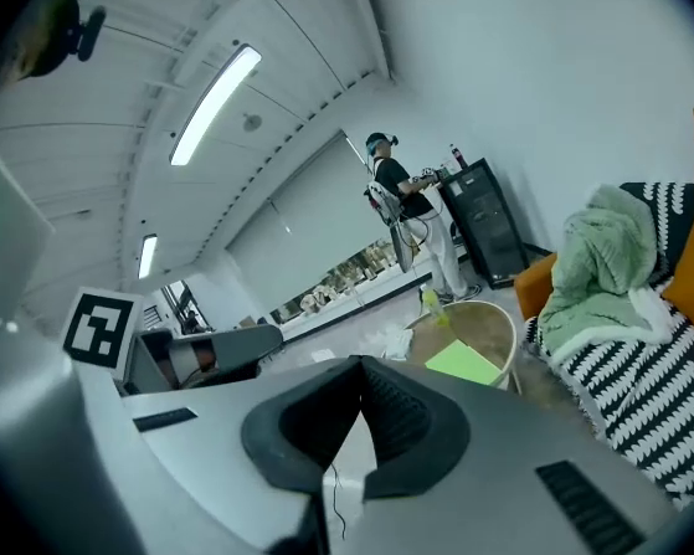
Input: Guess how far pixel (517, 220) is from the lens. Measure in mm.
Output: 1376
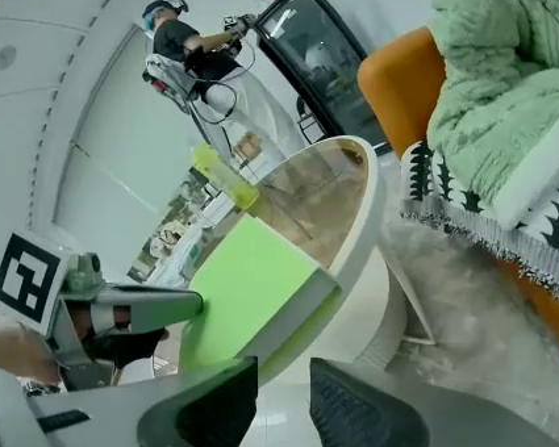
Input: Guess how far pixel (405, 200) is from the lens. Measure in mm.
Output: 384
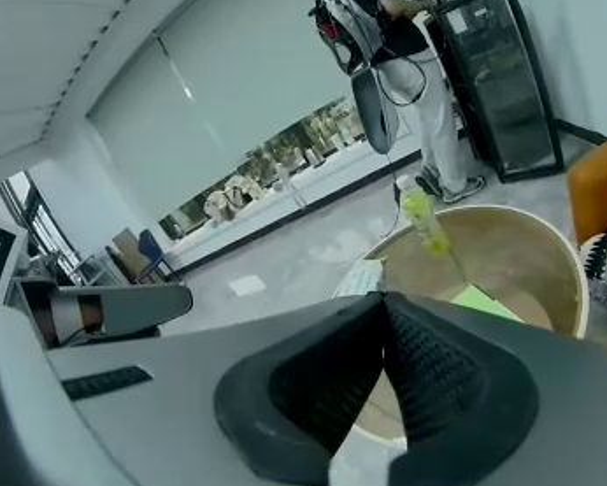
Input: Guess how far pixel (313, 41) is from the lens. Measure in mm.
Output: 1960
